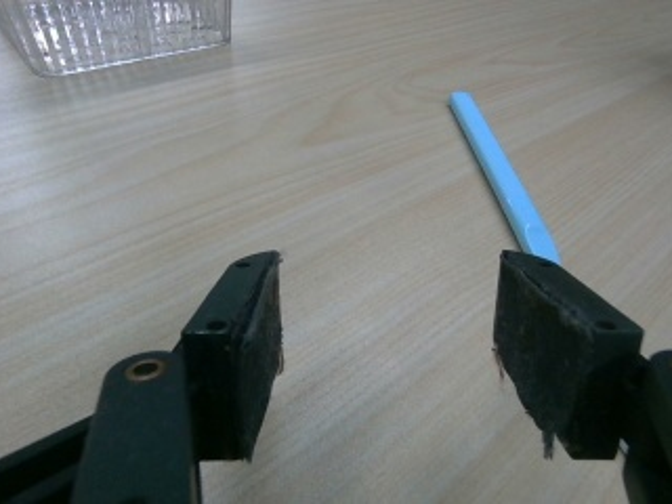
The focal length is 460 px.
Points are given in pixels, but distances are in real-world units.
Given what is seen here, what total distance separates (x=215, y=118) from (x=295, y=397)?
14.3 centimetres

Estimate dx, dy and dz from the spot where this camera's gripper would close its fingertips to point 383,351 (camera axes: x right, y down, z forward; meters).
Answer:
(0.001, 0.024, 0.029)

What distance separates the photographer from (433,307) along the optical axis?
15.7cm

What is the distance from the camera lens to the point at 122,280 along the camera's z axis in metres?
0.148

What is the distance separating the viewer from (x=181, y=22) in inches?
9.02

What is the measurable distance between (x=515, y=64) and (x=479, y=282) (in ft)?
0.712

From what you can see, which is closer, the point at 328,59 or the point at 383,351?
the point at 383,351

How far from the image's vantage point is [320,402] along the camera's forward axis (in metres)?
0.129

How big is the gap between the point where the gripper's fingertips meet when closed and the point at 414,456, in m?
0.049

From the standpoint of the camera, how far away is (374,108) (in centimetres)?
24.4

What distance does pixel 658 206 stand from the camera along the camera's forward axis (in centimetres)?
21.8

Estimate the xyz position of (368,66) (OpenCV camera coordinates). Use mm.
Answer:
(20, -114, 278)

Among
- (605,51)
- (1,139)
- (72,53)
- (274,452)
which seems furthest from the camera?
(605,51)

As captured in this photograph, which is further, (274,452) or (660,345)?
(660,345)

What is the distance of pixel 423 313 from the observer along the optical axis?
154mm

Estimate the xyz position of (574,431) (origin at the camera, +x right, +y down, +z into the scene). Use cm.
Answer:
(3.8, 2.8, 7.0)

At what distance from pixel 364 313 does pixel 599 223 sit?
0.416 ft

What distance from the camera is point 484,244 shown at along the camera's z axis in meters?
0.182

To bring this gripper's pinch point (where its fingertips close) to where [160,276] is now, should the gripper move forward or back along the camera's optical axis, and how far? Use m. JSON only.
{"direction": "forward", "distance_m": 0.038}

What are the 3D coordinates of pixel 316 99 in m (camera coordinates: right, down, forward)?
(-0.010, -0.080, 0.240)

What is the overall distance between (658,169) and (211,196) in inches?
9.33

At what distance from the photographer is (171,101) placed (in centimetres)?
22.0

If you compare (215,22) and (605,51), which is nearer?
(215,22)

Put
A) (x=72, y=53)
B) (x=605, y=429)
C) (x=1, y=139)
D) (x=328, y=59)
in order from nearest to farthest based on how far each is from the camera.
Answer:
1. (x=605, y=429)
2. (x=1, y=139)
3. (x=72, y=53)
4. (x=328, y=59)

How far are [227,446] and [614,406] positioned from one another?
0.061 m

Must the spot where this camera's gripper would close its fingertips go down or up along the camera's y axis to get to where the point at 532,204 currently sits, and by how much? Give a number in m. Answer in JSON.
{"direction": "up", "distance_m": 0.028}

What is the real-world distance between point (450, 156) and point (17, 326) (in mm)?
186
